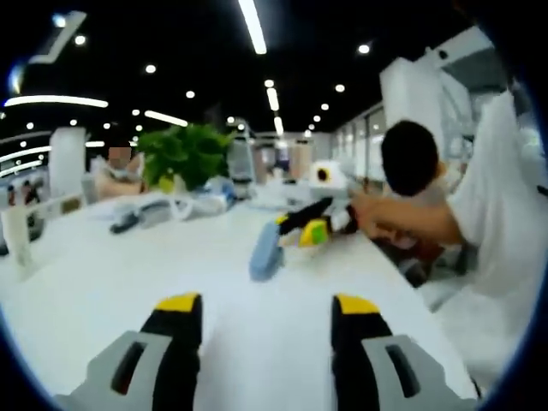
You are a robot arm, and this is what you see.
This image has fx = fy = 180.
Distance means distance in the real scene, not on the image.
How far are the spot at pixel (281, 340) and the spot at pixel (217, 108) from each other?
1.889 meters
How far are the spot at pixel (211, 339) and the spot at pixel (369, 183) from each other?
4.843 meters
How far are the spot at pixel (173, 118) and the spot at pixel (335, 276) from each other?
6.124 meters
From where this photo was taken, how far away is the spot at pixel (217, 108)?
1.529 meters
What depth would a depth sensor at the camera report for the spot at pixel (281, 340)?
0.122 meters
In this picture, how far from the camera is the spot at pixel (211, 339)?
0.117 meters
